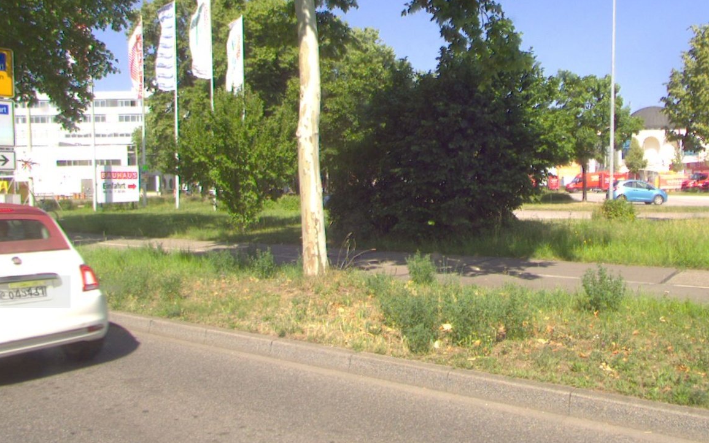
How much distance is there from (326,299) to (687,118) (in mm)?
15667

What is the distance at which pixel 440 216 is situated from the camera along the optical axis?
14.4 meters

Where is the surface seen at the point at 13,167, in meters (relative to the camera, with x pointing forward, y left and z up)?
(16.00, 8.46, 1.31)

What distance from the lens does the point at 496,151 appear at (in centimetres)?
1433

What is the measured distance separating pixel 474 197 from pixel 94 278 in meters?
10.6

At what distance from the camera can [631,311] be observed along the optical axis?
7162mm

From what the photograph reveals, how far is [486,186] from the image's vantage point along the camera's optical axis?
15199 millimetres

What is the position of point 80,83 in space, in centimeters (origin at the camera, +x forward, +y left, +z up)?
(1941, 836, 409)

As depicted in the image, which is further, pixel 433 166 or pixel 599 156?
pixel 599 156

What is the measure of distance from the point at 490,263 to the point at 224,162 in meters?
11.1

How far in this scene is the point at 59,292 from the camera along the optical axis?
544 centimetres

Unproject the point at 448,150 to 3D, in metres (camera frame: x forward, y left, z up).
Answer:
(14.79, -2.36, 1.71)

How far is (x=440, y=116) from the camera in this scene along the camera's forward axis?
14021 mm

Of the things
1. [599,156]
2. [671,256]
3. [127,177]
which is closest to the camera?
[671,256]

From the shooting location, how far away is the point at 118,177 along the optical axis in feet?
116

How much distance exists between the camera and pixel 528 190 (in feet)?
48.9

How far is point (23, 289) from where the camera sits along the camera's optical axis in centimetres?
518

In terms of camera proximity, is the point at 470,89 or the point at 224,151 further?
the point at 224,151

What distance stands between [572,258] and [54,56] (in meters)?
14.2

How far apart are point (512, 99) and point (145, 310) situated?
1011cm

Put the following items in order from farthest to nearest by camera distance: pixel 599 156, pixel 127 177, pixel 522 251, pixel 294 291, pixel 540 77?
1. pixel 127 177
2. pixel 599 156
3. pixel 540 77
4. pixel 522 251
5. pixel 294 291

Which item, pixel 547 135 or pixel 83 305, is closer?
pixel 83 305

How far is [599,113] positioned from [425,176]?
22.7m
